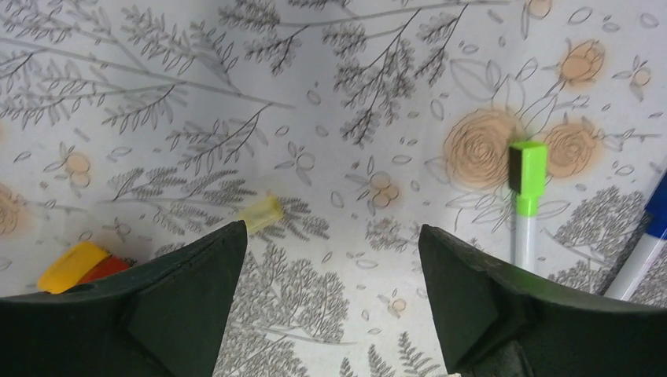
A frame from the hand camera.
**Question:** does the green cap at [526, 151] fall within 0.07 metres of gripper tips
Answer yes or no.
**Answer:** no

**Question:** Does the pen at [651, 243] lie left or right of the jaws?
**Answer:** right

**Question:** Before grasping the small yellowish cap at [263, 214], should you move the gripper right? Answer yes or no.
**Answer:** no

